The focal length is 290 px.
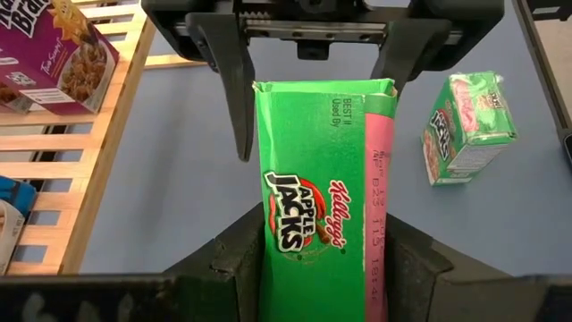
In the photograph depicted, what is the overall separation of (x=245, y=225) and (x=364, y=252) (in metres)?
0.034

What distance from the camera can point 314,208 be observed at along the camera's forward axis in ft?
0.254

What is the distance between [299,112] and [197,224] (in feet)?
1.132

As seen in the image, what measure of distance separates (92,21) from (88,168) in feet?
0.625

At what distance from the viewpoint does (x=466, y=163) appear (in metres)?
0.283

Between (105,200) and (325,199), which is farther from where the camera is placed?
(105,200)

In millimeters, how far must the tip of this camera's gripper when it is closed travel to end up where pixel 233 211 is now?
290

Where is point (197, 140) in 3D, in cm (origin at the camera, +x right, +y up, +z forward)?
(-13.8, 3.5, 43.8)

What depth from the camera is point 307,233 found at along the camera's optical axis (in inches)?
3.06

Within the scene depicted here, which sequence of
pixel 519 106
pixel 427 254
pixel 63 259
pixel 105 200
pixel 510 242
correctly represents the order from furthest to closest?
pixel 105 200
pixel 519 106
pixel 510 242
pixel 63 259
pixel 427 254

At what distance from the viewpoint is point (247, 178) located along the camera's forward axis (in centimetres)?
40.0

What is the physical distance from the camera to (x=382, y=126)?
0.250 feet

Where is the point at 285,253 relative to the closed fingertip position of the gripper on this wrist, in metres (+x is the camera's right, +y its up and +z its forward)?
(-0.011, -0.005, -0.032)

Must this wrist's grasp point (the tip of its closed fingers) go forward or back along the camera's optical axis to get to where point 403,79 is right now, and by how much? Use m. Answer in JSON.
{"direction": "forward", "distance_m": 0.042}

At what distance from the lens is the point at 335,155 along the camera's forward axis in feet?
0.250

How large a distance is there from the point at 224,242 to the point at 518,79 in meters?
0.487

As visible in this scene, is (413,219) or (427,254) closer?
(427,254)

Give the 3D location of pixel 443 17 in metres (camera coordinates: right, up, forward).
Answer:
(0.076, 0.072, 0.141)

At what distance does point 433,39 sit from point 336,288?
0.131m

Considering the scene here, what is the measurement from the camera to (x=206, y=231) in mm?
379

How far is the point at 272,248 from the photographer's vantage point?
7.8 cm

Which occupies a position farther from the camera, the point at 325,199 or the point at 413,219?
the point at 413,219

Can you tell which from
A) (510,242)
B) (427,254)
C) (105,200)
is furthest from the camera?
(105,200)

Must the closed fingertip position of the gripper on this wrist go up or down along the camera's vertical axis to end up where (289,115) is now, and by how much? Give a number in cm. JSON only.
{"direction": "up", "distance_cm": 3.2}

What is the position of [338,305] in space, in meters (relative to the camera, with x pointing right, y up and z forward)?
(0.013, -0.038, 0.077)

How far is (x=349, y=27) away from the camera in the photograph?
6.30 inches

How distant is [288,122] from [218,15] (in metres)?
0.098
